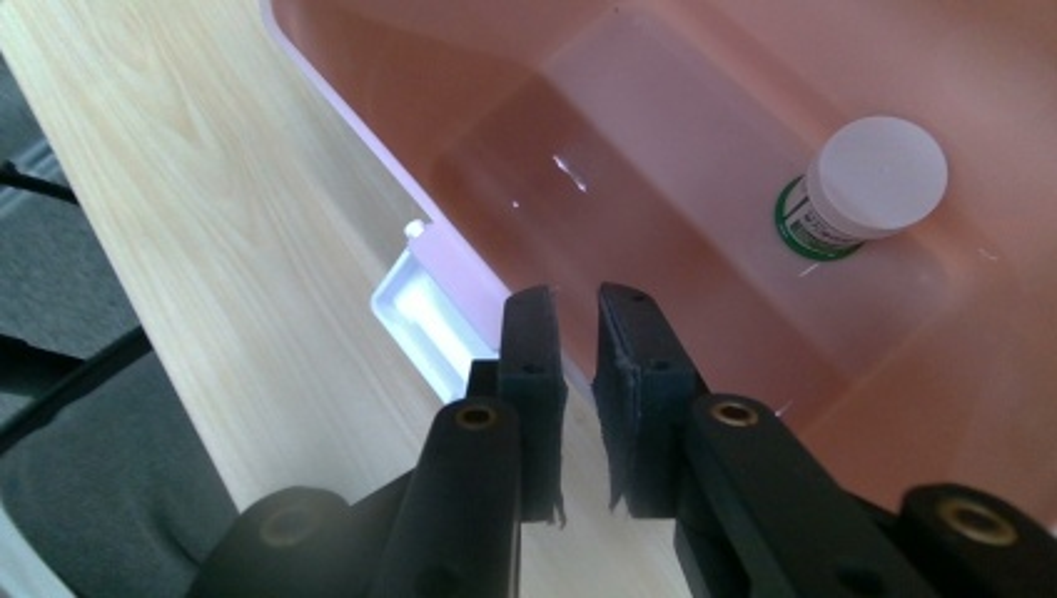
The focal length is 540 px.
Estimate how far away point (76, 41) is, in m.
0.312
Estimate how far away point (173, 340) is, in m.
0.267
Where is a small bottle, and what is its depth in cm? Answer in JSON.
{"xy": [871, 188], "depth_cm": 18.2}
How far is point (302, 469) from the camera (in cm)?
24.6
